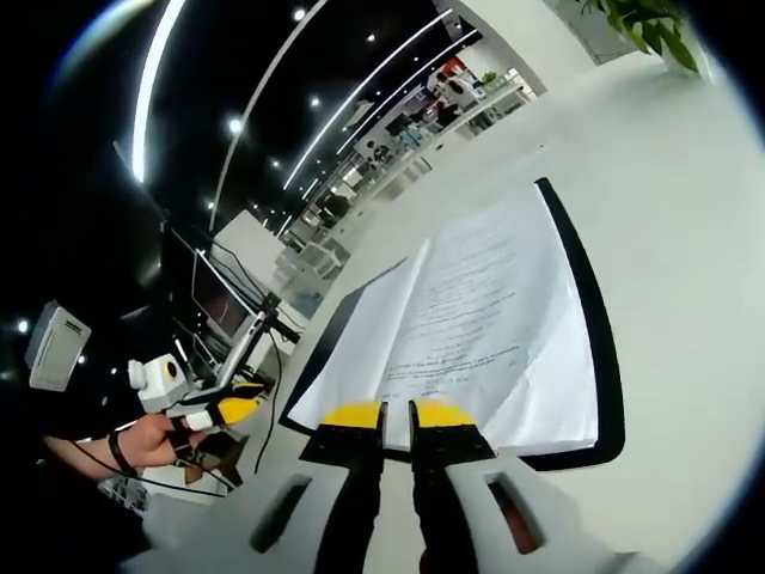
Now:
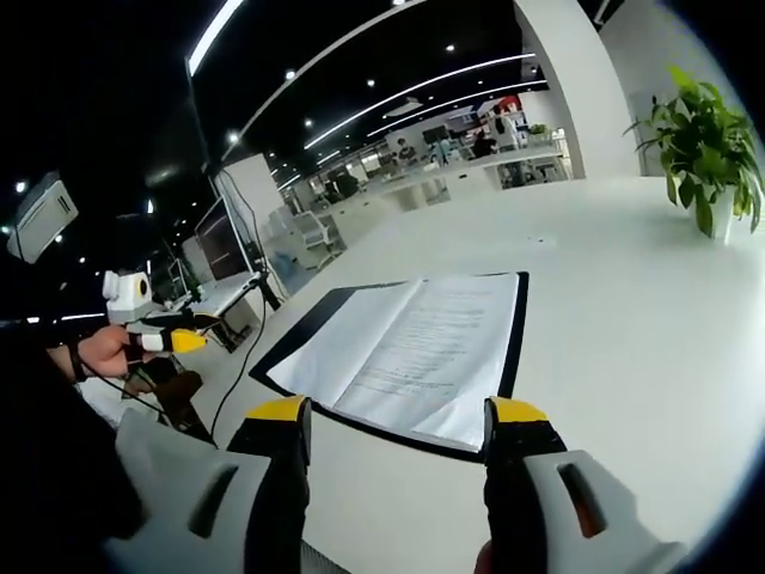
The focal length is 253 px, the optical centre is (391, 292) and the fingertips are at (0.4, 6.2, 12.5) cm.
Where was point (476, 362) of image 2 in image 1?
[538, 299]
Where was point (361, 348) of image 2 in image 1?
[380, 348]
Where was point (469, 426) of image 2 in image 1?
[569, 408]
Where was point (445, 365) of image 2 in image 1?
[492, 324]
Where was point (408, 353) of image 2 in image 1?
[436, 329]
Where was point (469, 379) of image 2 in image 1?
[538, 327]
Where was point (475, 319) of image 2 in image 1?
[507, 250]
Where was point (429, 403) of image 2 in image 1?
[488, 391]
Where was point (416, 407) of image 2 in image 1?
[471, 402]
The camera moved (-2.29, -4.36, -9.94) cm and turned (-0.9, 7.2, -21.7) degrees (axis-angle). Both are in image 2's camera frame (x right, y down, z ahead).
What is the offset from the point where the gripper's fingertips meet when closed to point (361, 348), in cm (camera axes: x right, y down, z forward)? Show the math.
In image 1: (380, 348)
Lens distortion: small
Without the rotation = (380, 348) rotated by (0.9, -7.2, 21.7) degrees = (329, 331)
Parallax in x = 329 - 361 = -32 px
Pixels from centre = 329 - 391 = -62 px
Depth = (focal length × move right - pixels from centre × move ahead) / parallax = (253 × (-2.29) - (-62) × (-9.94)) / (-32) = (-579.37 - 616.28) / (-32) = -1195.65 / (-32) = 37.4 cm
Right of the camera ≈ -4.6 cm
Down from the camera ≈ 8.5 cm
Offset = (right, down, depth) - fingertips = (-4.6, 8.5, 37.4) - (0.4, 6.2, 12.5) = (-5.0, 2.3, 24.9) cm
Between the fingers? no
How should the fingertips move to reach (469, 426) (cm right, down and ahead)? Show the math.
In image 1: (569, 408)
Lens distortion: too large to triangulate
Depth by eye ≈ 19.9 cm
Right of the camera ≈ 7.0 cm
Down from the camera ≈ 12.1 cm
Offset = (right, down, depth) - fingertips = (7.0, 12.1, 19.9) - (0.4, 6.2, 12.5) = (6.6, 5.9, 7.4) cm
Between the fingers? no
